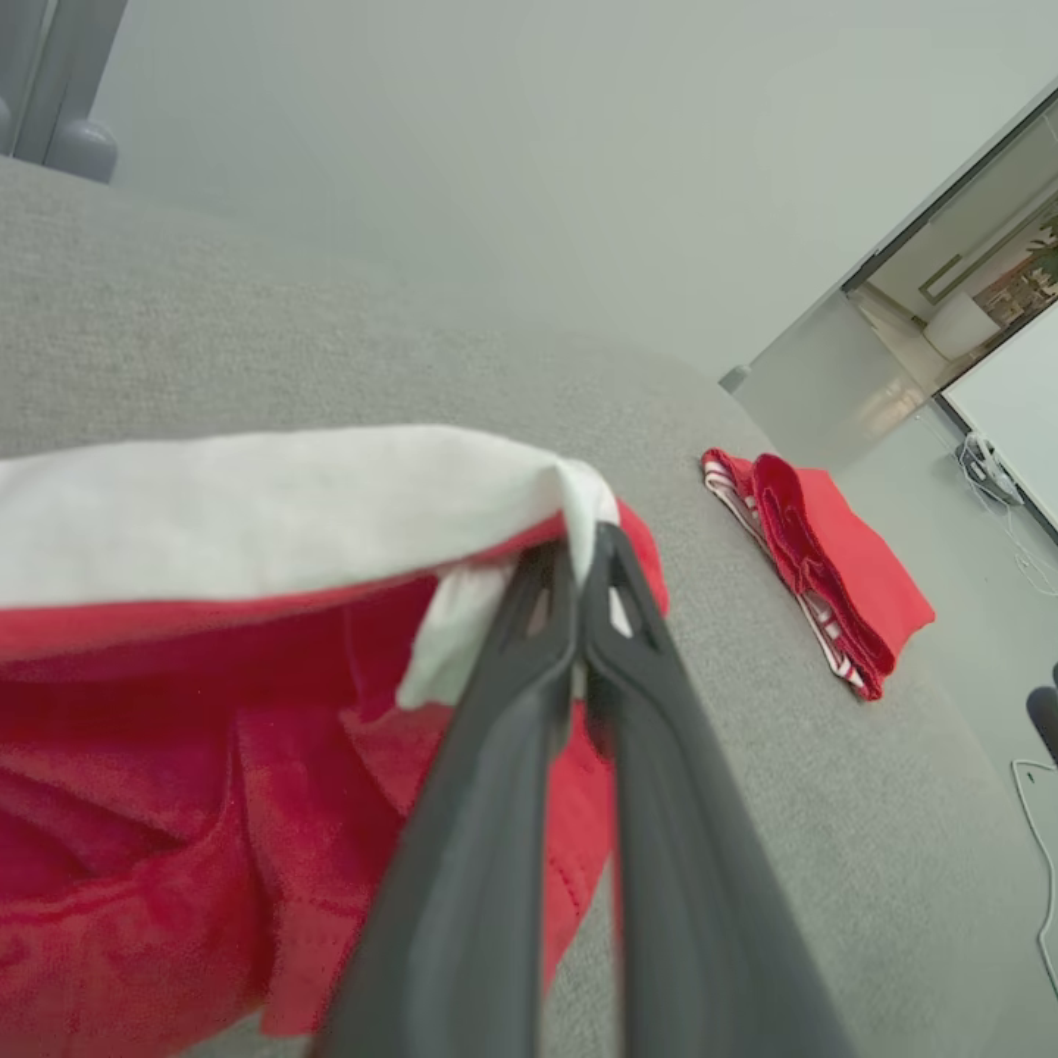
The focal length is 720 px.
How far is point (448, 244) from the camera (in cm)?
73.4
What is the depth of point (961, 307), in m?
4.305
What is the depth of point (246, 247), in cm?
31.9
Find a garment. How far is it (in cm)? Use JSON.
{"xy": [845, 578], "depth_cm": 42.6}
